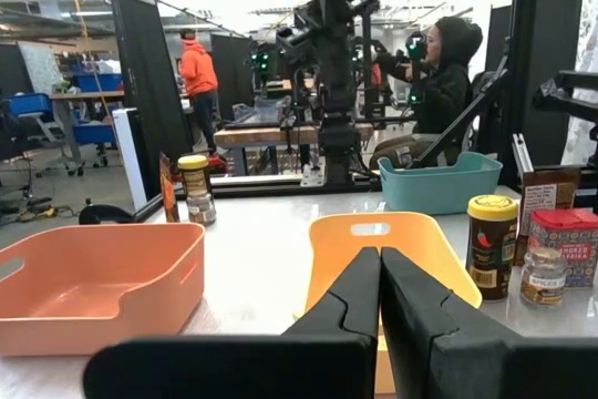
Question: Please report the left/right offset of the brownish packet at column 549, row 188 from the gripper.
a. 225 mm right
b. 225 mm left
Answer: a. 225 mm right

Question: what depth is the jar at column 544, row 262 at
a. 1211 mm
b. 660 mm
c. 360 mm
Answer: c. 360 mm

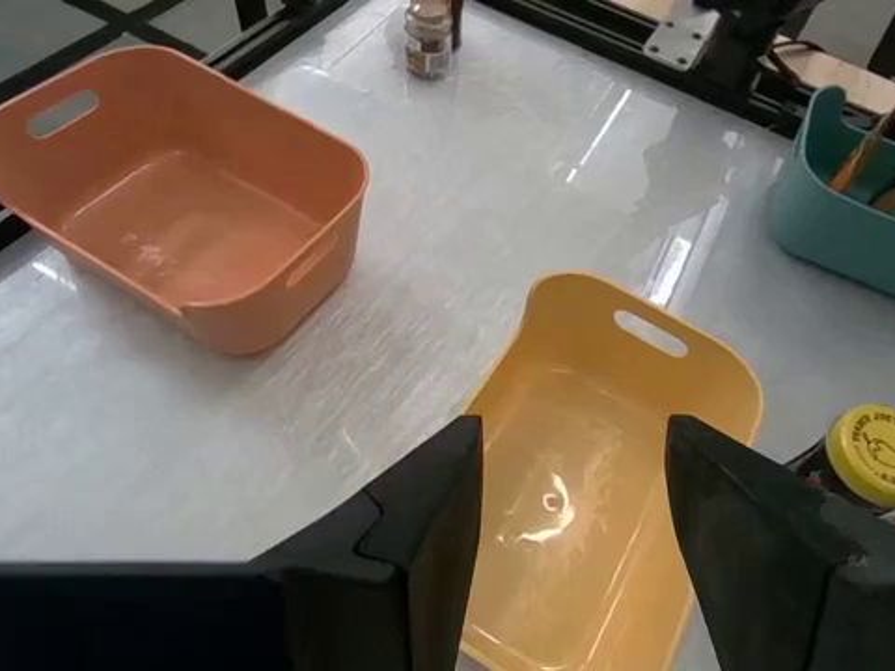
Question: Please report the left/right offset of the jar at column 871, row 459 from the gripper.
a. 152 mm right
b. 152 mm left
Answer: a. 152 mm right

Question: what depth is the jar at column 871, row 459 at
a. 130 mm
b. 283 mm
Answer: b. 283 mm

